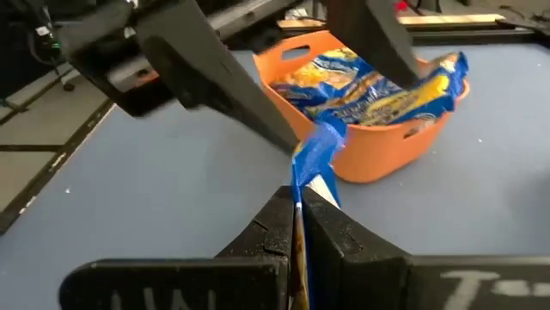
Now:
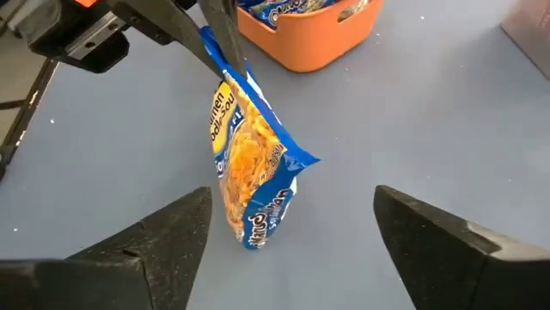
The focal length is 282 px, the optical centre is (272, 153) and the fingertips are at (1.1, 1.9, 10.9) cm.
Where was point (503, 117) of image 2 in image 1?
out of view
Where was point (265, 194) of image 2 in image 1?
out of view
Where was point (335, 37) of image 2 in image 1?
[397, 152]
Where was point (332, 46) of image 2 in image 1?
[391, 161]
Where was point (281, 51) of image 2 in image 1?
[339, 160]
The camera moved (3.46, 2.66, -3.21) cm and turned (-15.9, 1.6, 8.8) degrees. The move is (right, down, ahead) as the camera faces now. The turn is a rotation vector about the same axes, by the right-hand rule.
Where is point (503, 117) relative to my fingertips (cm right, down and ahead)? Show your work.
In image 1: out of view, so can't triangulate
Depth by eye: about 24.5 cm
Right of the camera: about 20.3 cm
Down from the camera: about -3.2 cm
Offset = (right, down, depth) - fingertips = (20.3, -3.2, 24.5) - (1.1, 1.9, 10.9) = (19.2, -5.1, 13.6) cm
Would closing now pinch that exact spot? no
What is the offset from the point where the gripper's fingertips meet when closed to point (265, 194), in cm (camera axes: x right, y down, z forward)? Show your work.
In image 1: out of view, so can't triangulate
Depth by eye: about 13.9 cm
Right of the camera = (x - centre x) * depth / focal length = (265 - 272) * 13.9 / 282 = -0.3 cm
Down from the camera = (y - centre y) * depth / focal length = (194 - 153) * 13.9 / 282 = 2.0 cm
Offset = (right, down, depth) - fingertips = (-0.3, 2.0, 13.9) - (1.1, 1.9, 10.9) = (-1.4, 0.1, 3.0) cm
Would closing now pinch that exact spot? no
